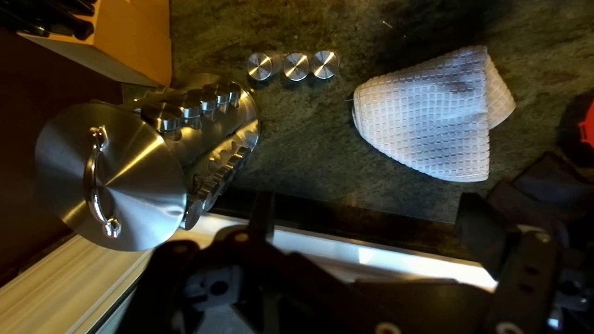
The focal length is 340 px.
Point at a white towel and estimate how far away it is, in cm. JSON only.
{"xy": [429, 107], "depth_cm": 57.3}
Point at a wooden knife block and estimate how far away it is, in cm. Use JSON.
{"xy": [124, 51], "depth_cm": 52.3}
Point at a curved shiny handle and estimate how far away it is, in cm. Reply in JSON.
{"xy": [112, 228], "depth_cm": 39.4}
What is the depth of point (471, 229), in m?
0.148
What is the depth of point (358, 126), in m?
0.614
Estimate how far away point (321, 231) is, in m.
0.745
